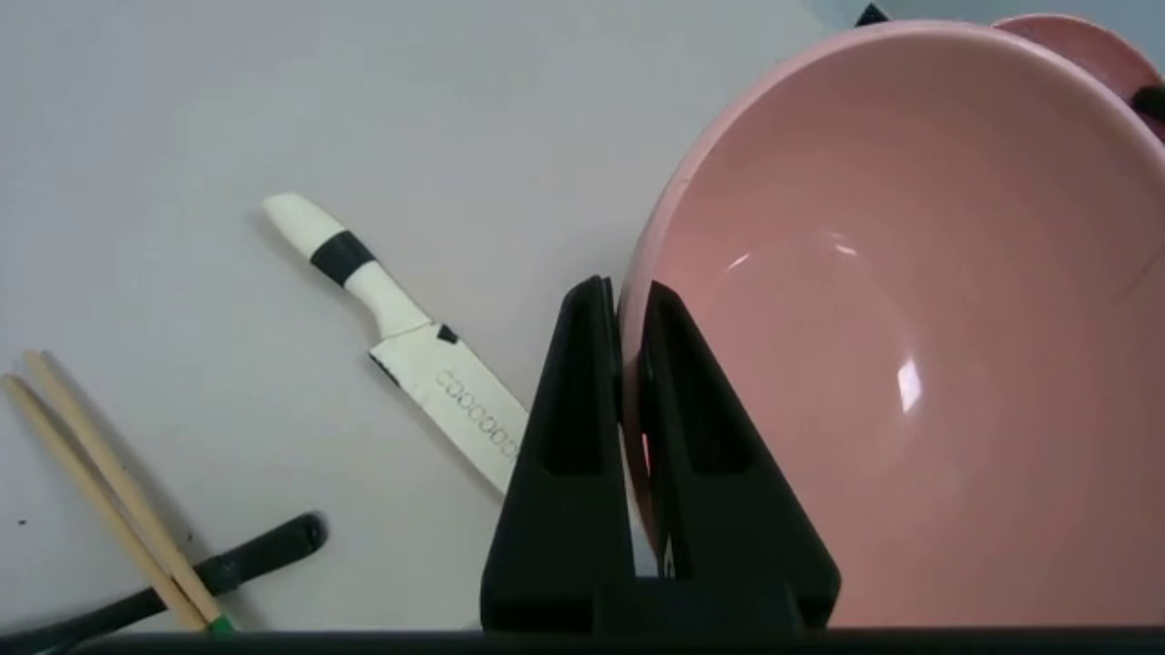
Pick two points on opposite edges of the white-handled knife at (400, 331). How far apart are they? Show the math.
Real size: about 3.8 cm
Edge pixels: (373, 357), (421, 311)
Size in the image = sqrt((421 - 373)^2 + (357 - 311)^2) = 66 px
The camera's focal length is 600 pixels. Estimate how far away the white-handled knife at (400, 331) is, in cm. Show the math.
Distance from the camera = focal length * real size / size in the image = 600 * 3.8 / 66 = 34.5 cm
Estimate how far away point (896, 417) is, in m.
0.16
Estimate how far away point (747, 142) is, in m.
0.13
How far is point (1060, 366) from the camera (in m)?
0.15
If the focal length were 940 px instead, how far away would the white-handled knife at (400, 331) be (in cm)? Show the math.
Distance from the camera = focal length * real size / size in the image = 940 * 3.8 / 66 = 54.1 cm
